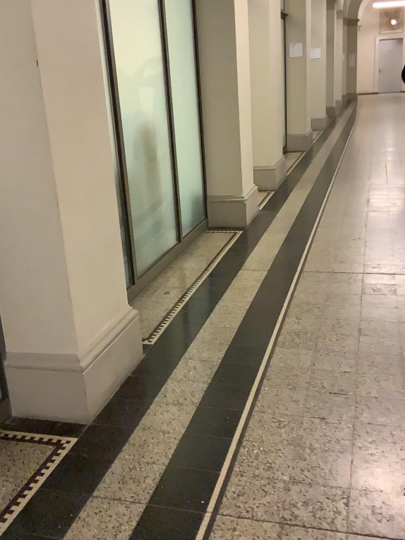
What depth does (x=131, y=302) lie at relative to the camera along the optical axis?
3.49 m

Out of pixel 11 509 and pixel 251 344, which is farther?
pixel 251 344

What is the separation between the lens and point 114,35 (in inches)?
137

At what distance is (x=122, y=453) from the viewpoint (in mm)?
2233

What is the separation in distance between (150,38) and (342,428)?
2.86 meters

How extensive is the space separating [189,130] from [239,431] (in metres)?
3.12

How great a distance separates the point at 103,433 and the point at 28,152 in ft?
3.69

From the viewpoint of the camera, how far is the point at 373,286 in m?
3.71

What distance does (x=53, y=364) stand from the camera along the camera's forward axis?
2422mm

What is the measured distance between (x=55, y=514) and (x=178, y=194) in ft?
10.1

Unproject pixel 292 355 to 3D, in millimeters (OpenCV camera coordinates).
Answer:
(441, 420, 2909)

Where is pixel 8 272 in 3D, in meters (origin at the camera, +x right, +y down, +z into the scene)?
(-0.77, 0.01, 2.37)

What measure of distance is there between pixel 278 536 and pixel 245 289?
213cm

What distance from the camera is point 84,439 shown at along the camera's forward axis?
2.34m

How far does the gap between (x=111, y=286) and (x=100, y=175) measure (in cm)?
50

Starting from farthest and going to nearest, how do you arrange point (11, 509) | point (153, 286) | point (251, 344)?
1. point (153, 286)
2. point (251, 344)
3. point (11, 509)

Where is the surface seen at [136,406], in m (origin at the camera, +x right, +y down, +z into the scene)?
(-0.28, 0.58, 2.55)

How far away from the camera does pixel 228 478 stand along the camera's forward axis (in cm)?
206

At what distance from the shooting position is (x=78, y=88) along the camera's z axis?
2.33 m

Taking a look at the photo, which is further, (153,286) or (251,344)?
(153,286)

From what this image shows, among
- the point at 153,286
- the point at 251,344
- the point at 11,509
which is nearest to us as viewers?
the point at 11,509

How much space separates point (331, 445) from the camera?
220 cm
